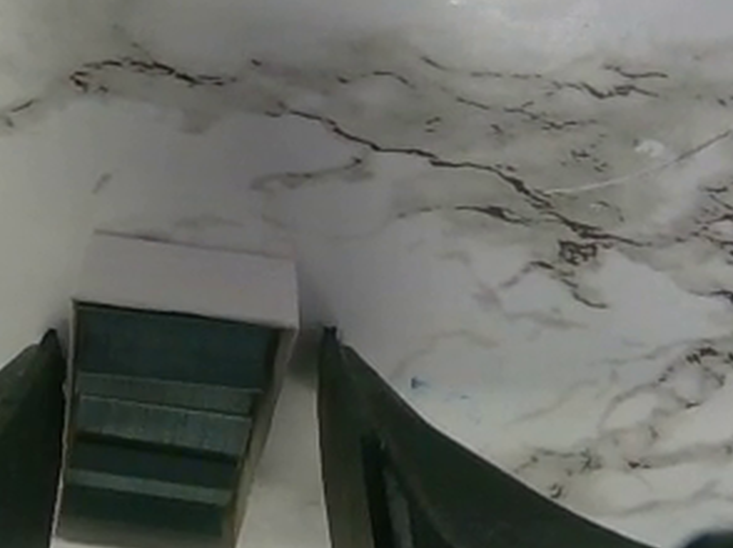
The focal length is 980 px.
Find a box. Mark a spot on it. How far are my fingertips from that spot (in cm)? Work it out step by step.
Where the fingertips would meet: at (188, 363), depth ≈ 14.9 cm
Box: at (180, 327), depth ≈ 13.2 cm
Ahead = object depth - fingertip depth = 13.2 - 14.9 = -1.7 cm
Right of the fingertips ≈ 0.0 cm
Down from the fingertips ≈ -0.7 cm
Total distance = √(ahead² + right² + down²) = √((-1.7)² + 0.0² + (-0.7)²) = 1.8 cm
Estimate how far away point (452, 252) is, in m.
0.137
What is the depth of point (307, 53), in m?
0.119
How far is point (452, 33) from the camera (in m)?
0.117
